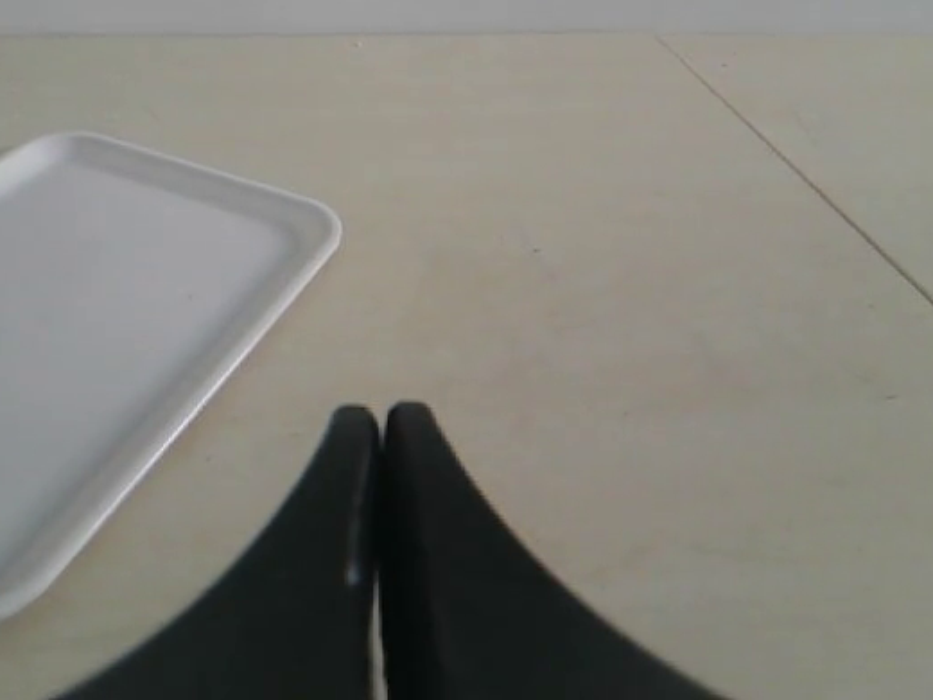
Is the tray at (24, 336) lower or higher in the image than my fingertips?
higher

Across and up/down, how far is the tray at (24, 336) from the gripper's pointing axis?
left: 15.1 cm / down: 10.0 cm

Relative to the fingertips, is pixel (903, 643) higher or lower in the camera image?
lower

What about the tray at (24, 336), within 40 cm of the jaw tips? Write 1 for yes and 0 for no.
1

